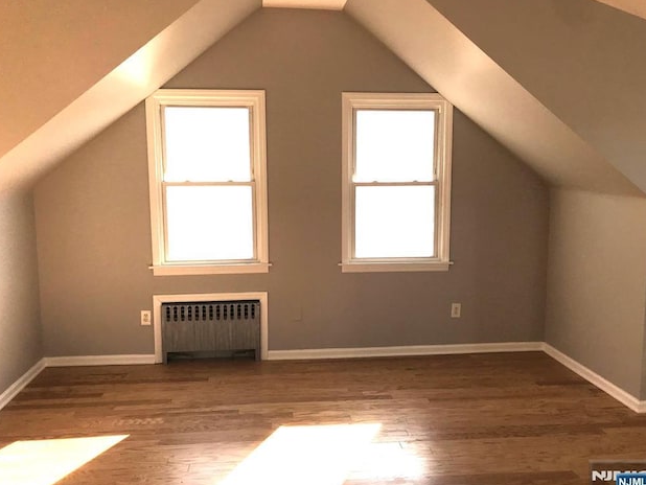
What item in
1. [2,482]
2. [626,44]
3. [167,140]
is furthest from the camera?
[167,140]

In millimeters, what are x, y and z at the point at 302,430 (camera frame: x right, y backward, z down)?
(-116, -2984, 1070)

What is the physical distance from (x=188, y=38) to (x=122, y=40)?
0.62 m

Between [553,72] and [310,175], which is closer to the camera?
[553,72]

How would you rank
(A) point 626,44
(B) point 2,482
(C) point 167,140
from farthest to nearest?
(C) point 167,140, (A) point 626,44, (B) point 2,482

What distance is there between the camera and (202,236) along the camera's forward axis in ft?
13.1

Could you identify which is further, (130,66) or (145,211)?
(145,211)

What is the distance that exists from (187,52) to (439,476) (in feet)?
9.55

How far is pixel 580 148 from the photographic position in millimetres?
3107

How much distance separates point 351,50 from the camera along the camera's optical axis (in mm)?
3851

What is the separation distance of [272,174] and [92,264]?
150cm

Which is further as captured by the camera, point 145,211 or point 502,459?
point 145,211

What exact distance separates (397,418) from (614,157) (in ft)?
6.48

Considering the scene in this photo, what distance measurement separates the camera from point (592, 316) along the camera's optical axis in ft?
12.0

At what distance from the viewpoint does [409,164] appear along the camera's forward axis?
4094mm

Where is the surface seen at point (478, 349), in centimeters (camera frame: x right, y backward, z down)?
(126, -427, 87)

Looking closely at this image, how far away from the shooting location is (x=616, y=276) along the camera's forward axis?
3399 millimetres

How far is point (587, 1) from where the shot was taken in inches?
112

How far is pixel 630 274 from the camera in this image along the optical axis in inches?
128

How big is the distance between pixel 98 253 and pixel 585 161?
339 centimetres

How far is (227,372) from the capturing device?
3839 millimetres

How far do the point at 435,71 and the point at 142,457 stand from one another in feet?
9.78

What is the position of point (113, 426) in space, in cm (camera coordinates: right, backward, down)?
(-121, -301, 106)
